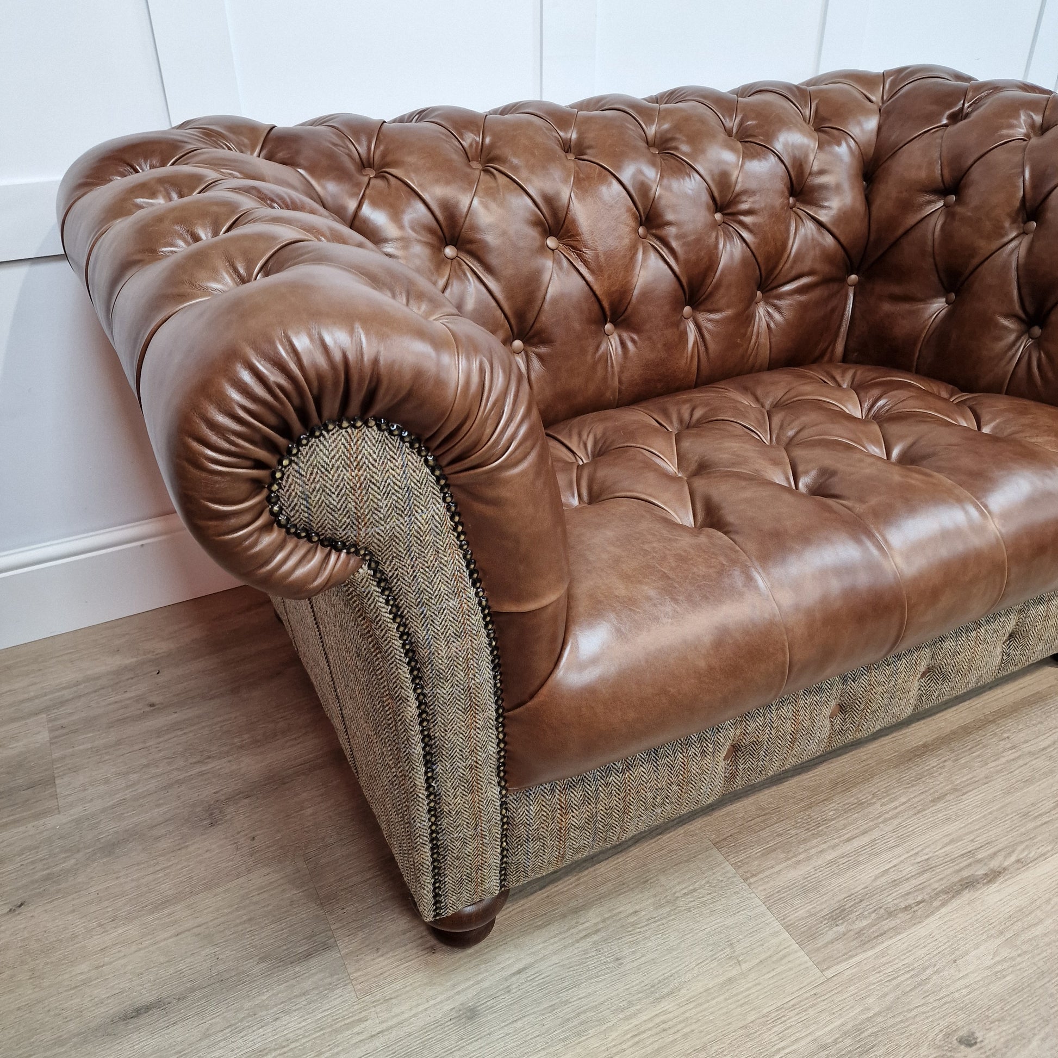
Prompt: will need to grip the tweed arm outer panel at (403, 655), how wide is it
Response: 0.19 m

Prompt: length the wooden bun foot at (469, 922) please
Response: 0.09 m

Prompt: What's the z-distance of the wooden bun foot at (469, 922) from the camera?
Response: 1.42 m

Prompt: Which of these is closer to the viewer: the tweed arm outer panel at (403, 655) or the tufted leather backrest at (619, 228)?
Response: the tweed arm outer panel

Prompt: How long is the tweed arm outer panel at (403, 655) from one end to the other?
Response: 0.52 m

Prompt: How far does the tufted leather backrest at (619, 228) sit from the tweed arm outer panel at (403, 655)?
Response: 0.92 m

